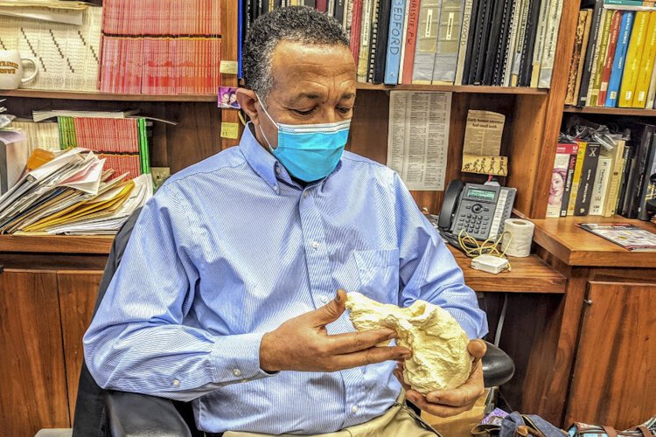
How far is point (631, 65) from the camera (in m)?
1.84
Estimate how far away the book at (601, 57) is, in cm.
182.5
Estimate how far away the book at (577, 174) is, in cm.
194.6
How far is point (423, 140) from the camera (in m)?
2.08
